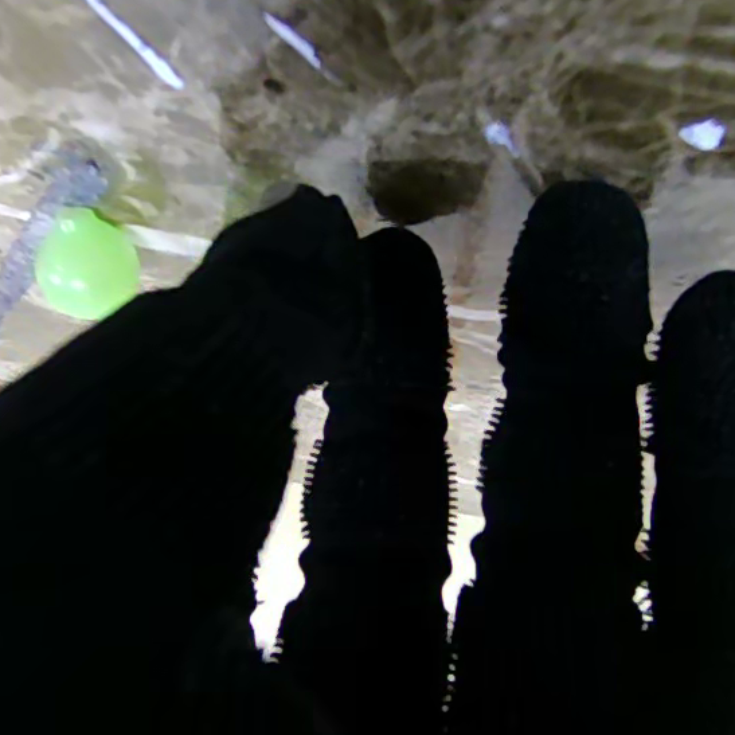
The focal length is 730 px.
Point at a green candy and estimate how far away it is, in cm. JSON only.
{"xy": [89, 260], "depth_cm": 13.5}
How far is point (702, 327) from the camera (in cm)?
10.2
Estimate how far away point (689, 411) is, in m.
0.101
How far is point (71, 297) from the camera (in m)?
0.137
